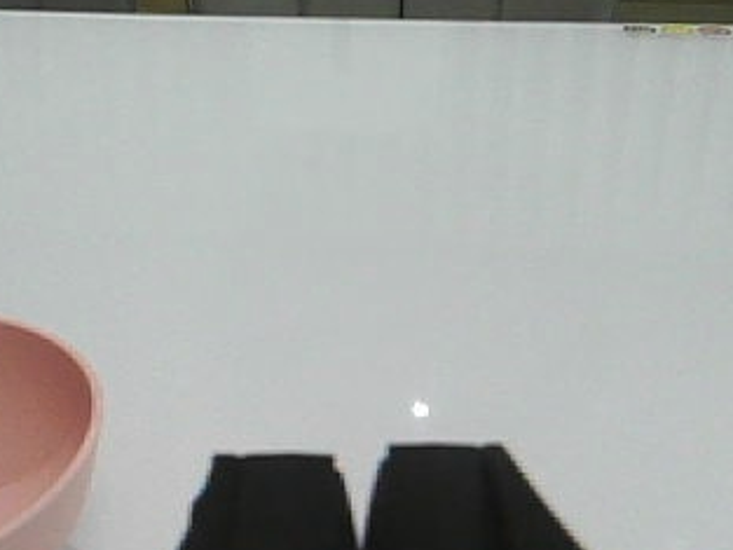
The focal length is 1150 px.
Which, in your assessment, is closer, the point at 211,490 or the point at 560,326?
the point at 211,490

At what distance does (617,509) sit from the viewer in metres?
0.396

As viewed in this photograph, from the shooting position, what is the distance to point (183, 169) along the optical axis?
2.081ft

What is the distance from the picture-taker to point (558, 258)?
1.814 feet

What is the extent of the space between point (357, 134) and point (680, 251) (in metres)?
0.212

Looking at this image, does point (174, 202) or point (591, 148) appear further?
point (591, 148)

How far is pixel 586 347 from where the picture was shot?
1.586ft

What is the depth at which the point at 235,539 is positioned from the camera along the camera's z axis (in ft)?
0.321

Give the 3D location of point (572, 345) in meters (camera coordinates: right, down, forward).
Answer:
(0.086, 0.029, 0.485)

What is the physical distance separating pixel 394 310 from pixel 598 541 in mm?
156

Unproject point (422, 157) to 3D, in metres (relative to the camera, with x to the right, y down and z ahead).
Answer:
(0.032, -0.067, 0.654)

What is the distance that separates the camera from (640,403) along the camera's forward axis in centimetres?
44.9

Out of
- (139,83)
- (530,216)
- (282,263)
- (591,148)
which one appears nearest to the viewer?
(282,263)

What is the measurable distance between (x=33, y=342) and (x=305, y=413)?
11.0cm

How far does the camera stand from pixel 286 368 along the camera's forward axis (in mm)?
463

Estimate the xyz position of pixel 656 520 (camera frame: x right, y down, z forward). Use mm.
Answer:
(96, 81, 392)

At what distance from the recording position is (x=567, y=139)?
2.240 ft

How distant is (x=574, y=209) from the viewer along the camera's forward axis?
60.0cm

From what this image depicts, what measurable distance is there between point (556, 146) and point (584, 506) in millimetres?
321

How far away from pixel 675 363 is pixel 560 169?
19.5 cm

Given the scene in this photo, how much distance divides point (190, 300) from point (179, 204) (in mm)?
100

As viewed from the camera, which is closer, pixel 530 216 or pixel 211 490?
pixel 211 490

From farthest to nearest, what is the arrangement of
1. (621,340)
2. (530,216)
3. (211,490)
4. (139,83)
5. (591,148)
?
(139,83) → (591,148) → (530,216) → (621,340) → (211,490)
